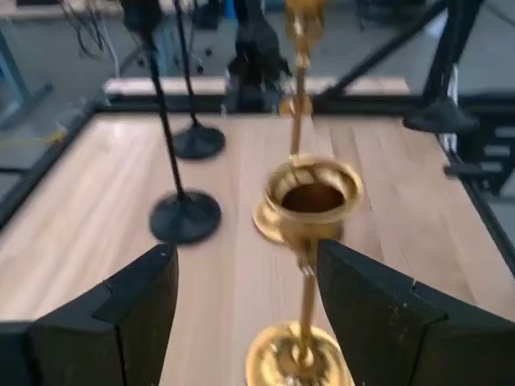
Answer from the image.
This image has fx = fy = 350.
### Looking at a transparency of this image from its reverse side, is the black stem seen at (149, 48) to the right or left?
right

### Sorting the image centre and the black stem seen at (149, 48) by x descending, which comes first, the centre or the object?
the centre

